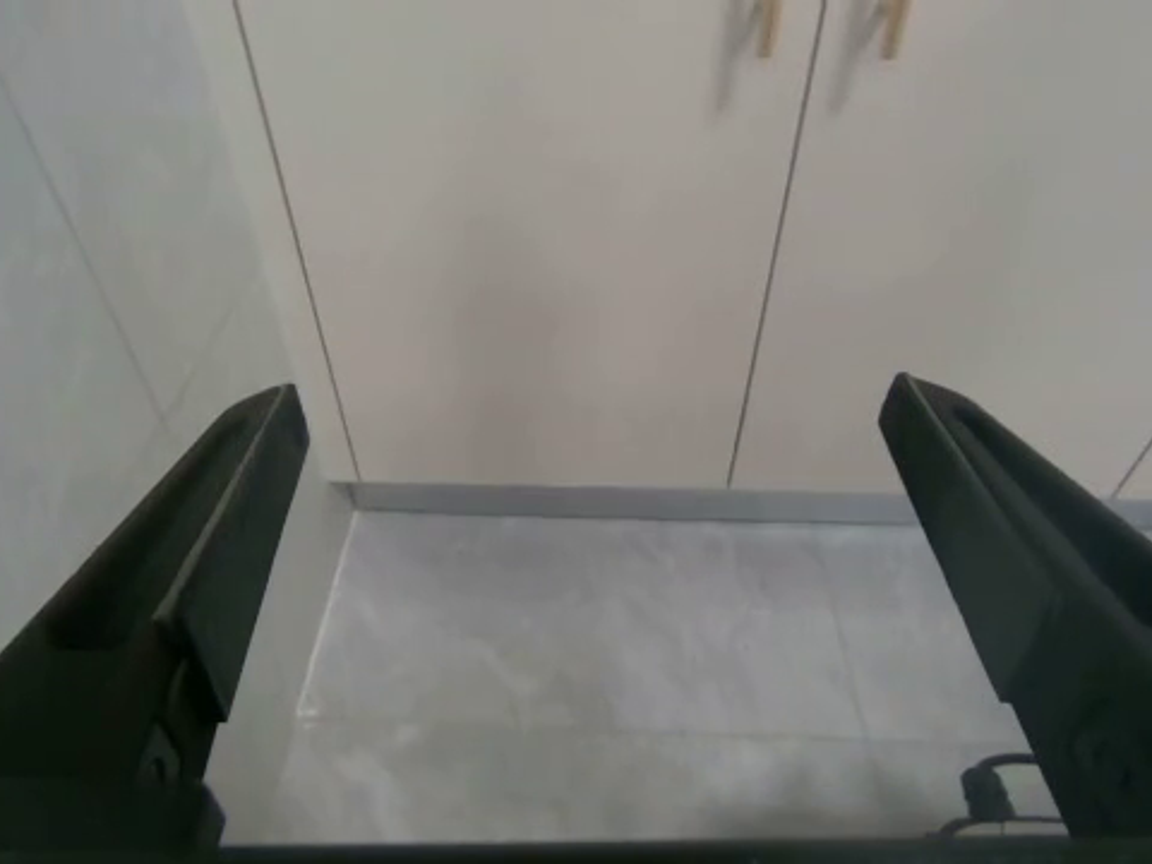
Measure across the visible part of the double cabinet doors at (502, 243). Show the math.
Actual size ~ 37.0 cm
Opposite edges: (301, 243), (774, 243)
Size in the image = 774 - 301 = 473 px
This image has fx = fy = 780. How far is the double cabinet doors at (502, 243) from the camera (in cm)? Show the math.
Depth = focal length * actual size / size in the image = 780 * 37.0 / 473 = 61.0 cm
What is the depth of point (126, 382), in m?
0.48
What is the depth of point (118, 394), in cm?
47.1
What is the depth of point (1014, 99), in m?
0.53
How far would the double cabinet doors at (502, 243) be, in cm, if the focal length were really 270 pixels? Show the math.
Depth = focal length * actual size / size in the image = 270 * 37.0 / 473 = 21.1 cm
